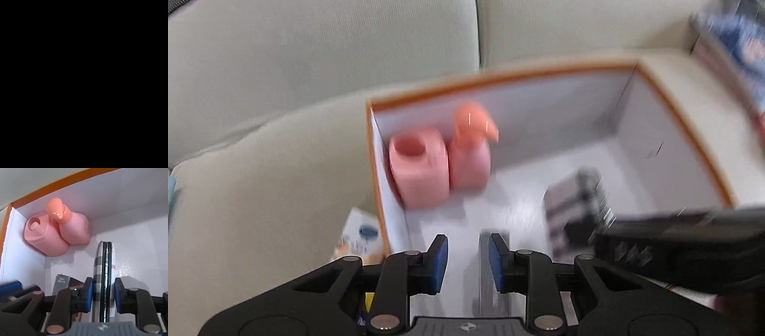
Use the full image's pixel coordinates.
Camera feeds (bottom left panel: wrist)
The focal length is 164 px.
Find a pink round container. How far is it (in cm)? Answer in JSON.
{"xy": [45, 237], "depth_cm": 24.2}
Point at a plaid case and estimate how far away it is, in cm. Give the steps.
Pixel: (100, 261)
Opposite edges: (92, 281), (114, 281)
Apparent size = 114 - 92 = 22 px
Actual size ~ 1.6 cm
Depth = focal length * actual size / apparent size = 164 * 1.6 / 22 = 11.9 cm
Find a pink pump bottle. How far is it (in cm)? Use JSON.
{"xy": [73, 228], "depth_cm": 24.9}
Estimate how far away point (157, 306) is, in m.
0.083
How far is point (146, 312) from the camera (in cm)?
6.8
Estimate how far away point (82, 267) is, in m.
0.269
